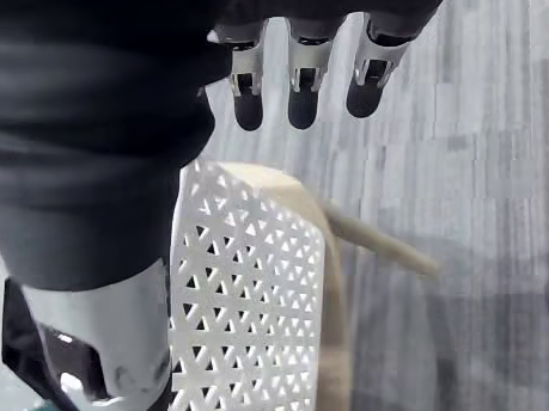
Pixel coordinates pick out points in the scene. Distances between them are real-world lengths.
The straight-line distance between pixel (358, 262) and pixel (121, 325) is 60 centimetres.
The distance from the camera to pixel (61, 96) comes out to 4 centimetres.
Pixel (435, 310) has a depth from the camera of 56 centimetres.
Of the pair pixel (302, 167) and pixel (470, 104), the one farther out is pixel (302, 167).
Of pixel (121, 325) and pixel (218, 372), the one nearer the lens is pixel (121, 325).
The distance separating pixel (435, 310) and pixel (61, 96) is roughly 60 centimetres.
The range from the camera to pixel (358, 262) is 63 centimetres.
